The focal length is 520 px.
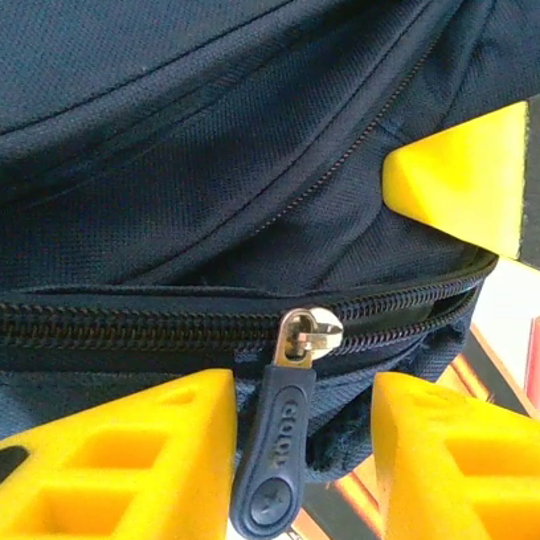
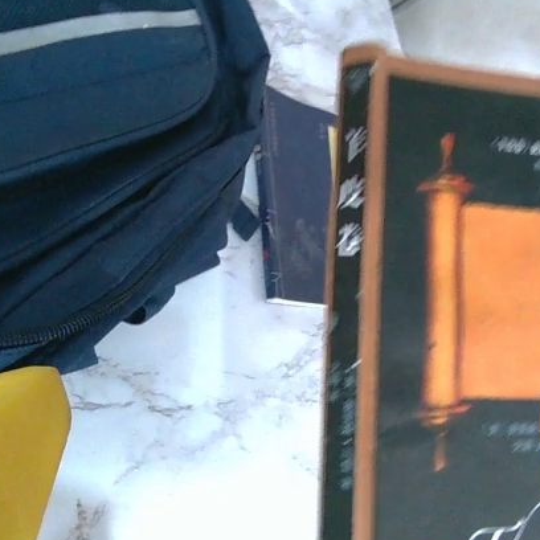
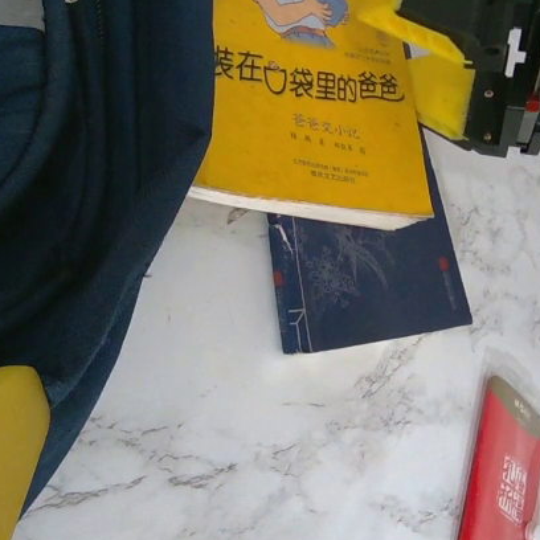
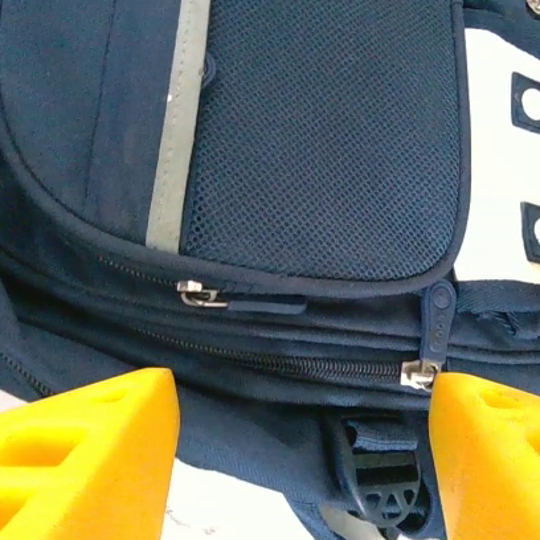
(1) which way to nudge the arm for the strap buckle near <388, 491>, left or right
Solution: Right
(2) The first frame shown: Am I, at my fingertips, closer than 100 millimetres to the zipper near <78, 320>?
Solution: Yes
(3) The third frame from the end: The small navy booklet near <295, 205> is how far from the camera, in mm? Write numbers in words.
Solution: Four hundred twenty-two millimetres
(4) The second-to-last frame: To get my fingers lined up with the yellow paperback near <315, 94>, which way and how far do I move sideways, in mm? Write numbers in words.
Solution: Three millimetres to the right
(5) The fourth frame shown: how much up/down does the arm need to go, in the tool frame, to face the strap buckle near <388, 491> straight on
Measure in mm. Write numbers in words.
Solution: Seventy-seven millimetres down
